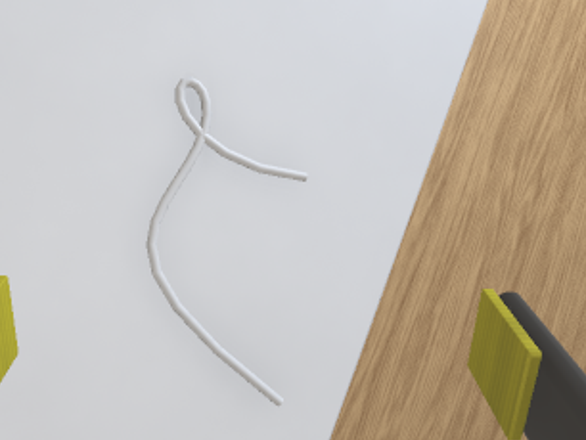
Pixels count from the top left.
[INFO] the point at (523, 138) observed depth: 1.174 m.
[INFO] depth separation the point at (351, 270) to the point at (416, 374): 0.718 m.
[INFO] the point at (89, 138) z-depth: 0.291 m.
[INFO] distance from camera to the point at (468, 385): 1.099 m.
